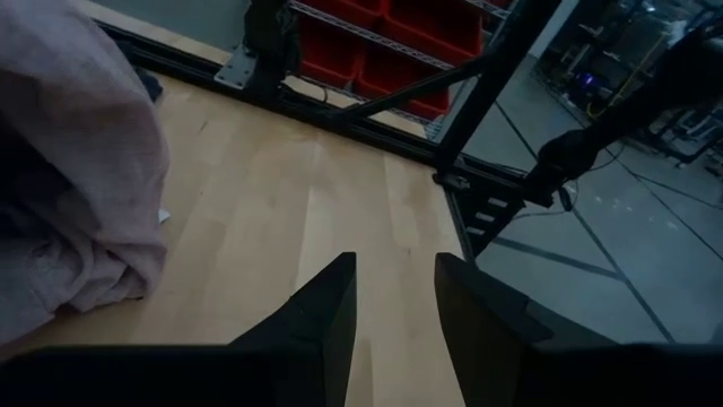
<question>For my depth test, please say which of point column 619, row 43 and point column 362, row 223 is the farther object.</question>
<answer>point column 619, row 43</answer>
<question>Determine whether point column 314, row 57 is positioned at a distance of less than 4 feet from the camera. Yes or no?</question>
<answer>no</answer>
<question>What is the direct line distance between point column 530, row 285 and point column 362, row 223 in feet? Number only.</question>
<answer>5.4</answer>
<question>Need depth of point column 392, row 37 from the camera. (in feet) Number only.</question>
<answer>6.1</answer>
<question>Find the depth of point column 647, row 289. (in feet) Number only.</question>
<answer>7.6</answer>
